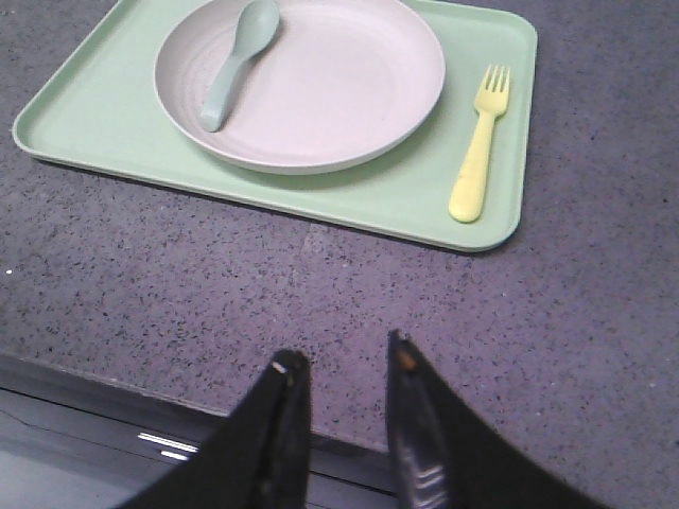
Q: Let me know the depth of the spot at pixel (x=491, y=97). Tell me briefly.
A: It's roughly 16.6 inches from the lens.
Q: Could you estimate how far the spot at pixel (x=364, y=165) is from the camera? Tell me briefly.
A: The spot at pixel (x=364, y=165) sits about 15.1 inches away.
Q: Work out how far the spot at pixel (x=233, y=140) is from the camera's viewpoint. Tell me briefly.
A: Close to 15.6 inches.
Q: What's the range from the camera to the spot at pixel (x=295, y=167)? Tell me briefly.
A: Estimated at 13.6 inches.
